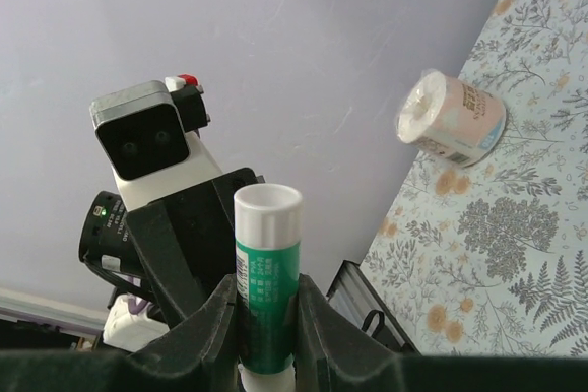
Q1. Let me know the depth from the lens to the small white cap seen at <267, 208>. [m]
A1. 0.107 m

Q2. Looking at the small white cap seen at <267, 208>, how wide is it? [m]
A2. 0.018 m

